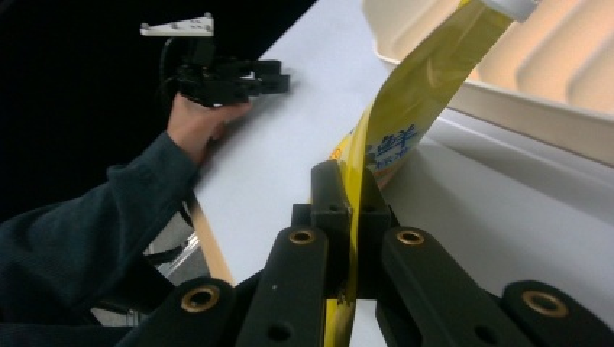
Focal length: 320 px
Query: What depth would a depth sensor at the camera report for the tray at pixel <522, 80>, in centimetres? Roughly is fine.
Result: 24 cm
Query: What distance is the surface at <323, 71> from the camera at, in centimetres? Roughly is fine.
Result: 41 cm
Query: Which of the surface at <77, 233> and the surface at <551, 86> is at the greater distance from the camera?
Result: The surface at <77, 233>
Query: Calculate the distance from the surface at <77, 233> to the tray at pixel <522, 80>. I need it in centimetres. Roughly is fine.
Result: 49 cm
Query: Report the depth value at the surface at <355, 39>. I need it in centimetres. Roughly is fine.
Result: 41 cm
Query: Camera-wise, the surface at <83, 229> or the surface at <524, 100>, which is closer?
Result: The surface at <524, 100>
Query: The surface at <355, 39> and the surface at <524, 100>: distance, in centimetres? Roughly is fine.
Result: 28 cm
